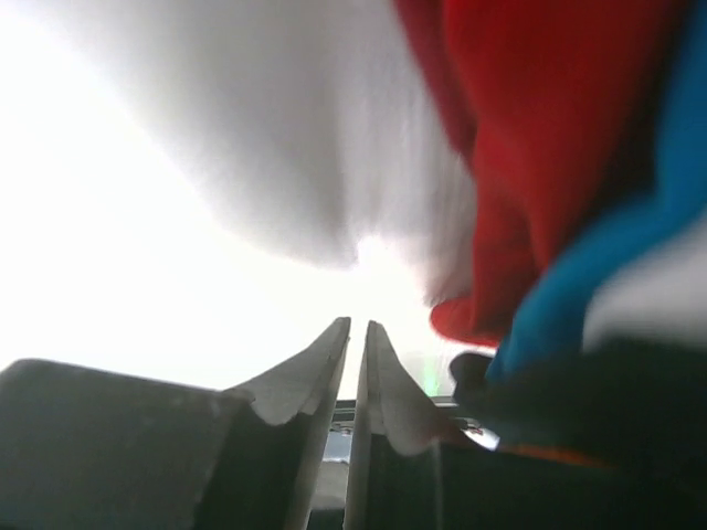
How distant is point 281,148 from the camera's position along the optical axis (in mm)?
101

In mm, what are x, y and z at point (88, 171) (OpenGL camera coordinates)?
(-64, 24, -102)

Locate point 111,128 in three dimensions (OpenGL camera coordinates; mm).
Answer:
(-52, 31, -92)

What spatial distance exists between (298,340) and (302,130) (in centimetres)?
13.2

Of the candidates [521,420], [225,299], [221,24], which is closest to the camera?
[221,24]

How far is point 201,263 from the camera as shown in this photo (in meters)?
0.142

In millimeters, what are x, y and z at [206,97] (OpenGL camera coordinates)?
(-30, 35, -86)

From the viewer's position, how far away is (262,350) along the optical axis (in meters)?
0.217

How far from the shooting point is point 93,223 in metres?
0.119

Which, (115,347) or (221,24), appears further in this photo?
(115,347)

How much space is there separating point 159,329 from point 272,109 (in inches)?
5.02

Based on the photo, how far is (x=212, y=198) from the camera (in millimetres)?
115

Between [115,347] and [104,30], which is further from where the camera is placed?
[115,347]

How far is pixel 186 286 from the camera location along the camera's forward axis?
155 mm

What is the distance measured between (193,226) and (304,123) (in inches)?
1.99

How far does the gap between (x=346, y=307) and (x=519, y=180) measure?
0.100 metres

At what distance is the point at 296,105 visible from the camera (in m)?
0.091

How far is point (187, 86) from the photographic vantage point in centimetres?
8.4

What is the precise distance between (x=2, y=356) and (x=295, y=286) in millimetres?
133

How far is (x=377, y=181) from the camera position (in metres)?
0.117

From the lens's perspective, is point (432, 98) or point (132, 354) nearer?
point (432, 98)

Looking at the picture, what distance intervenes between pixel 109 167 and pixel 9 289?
3.02 inches

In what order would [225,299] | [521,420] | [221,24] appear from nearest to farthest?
[221,24] → [521,420] → [225,299]
